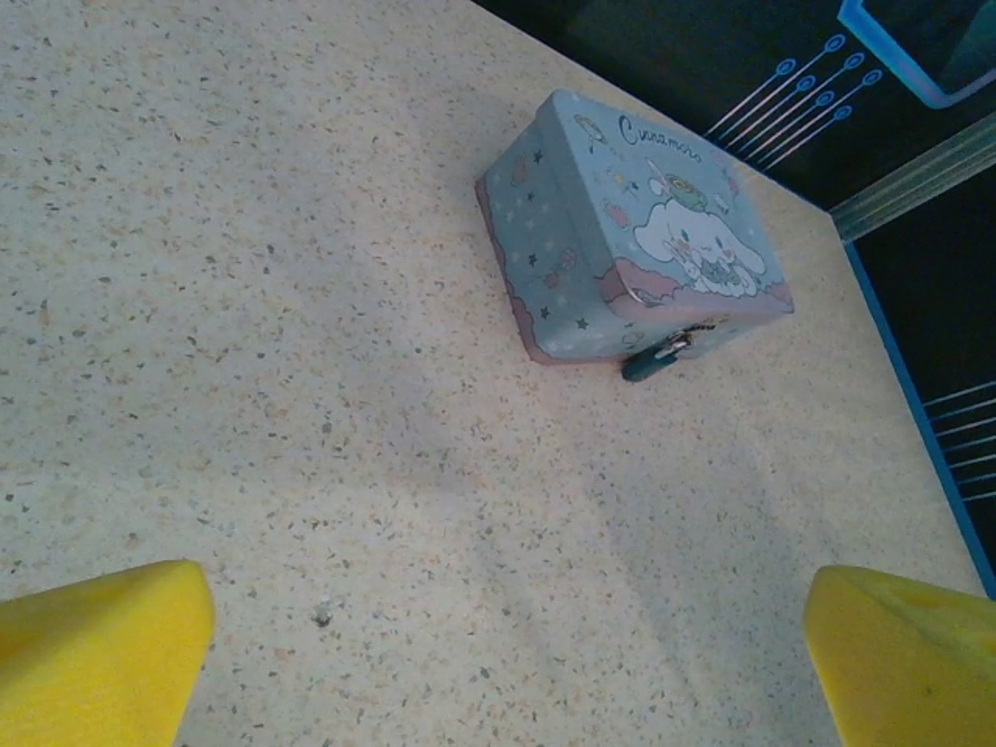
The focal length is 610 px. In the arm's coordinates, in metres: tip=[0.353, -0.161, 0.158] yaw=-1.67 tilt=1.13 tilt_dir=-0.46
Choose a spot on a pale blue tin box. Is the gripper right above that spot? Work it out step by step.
Pale blue tin box: at (623, 234)
Spot straight below the gripper: (237, 663)
Error right in the picture ≈ 0.118 m
Error up in the picture ≈ 0.192 m
Picture right, in the arm's axes = (cos(yaw), sin(yaw)) = (cos(-1.67), sin(-1.67)) = (-0.099, -0.995)
Picture up, in the arm's axes = (-sin(yaw), cos(yaw)) = (0.995, -0.099)
Move = error right · picture right + error up · picture up = 0.118 · (-0.099, -0.995) + 0.192 · (0.995, -0.099) = (0.179, -0.136) m
New position = tip + move = (0.353, -0.161) + (0.179, -0.136) = (0.532, -0.297) m
Length of the move = √(0.179² + (-0.136)²) = 0.225 m
Lined up (within 0.02 m)? 0.225 ≥ 0.02, so no
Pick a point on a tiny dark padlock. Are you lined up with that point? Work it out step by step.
Tiny dark padlock: at (654, 361)
Spot straight below the gripper: (237, 663)
Error right in the picture ≈ 0.196 m
Error up in the picture ≈ 0.173 m
Picture right, in the arm's axes = (cos(yaw), sin(yaw)) = (cos(-1.67), sin(-1.67)) = (-0.099, -0.995)
Picture up, in the arm's axes = (-sin(yaw), cos(yaw)) = (0.995, -0.099)
Move = error right · picture right + error up · picture up = 0.196 · (-0.099, -0.995) + 0.173 · (0.995, -0.099) = (0.153, -0.212) m
New position = tip + move = (0.353, -0.161) + (0.153, -0.212) = (0.506, -0.373) m
Length of the move = √(0.153² + (-0.212)²) = 0.261 m
Lined up (within 0.02 m)? 0.261 ≥ 0.02, so no
